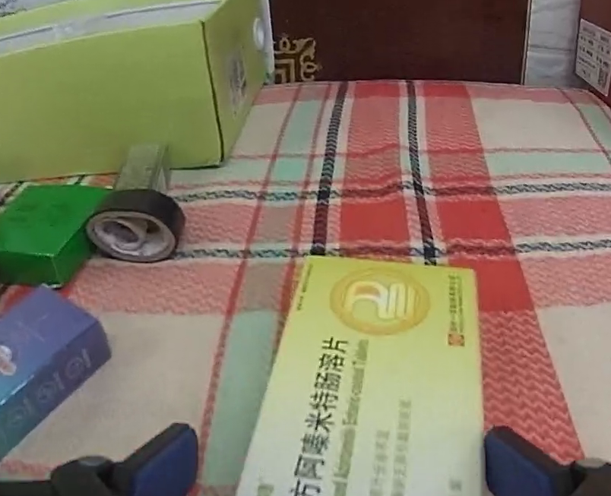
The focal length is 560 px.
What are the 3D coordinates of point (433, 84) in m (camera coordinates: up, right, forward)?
(0.126, 0.096, 0.413)

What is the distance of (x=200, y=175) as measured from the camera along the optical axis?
323 millimetres

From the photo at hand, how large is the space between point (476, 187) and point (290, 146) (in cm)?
11.8

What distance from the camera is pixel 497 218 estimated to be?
27.2 cm

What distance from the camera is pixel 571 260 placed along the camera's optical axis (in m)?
0.24

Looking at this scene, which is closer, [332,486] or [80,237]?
[332,486]

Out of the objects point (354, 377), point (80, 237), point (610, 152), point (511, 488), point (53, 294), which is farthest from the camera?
point (610, 152)

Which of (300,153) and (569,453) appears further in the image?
(300,153)

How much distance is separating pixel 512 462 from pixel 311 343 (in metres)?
0.07

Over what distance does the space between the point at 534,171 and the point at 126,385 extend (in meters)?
0.24

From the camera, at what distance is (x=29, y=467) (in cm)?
16.9

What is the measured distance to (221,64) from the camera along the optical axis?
0.31 meters

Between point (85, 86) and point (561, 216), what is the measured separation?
270 mm

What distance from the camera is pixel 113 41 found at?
28.3 centimetres

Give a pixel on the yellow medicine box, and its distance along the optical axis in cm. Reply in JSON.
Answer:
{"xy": [375, 404], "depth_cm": 13.6}

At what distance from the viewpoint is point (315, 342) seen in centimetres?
15.5

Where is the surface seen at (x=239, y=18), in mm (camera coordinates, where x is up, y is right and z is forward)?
(153, -45, 354)

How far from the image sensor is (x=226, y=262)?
259mm
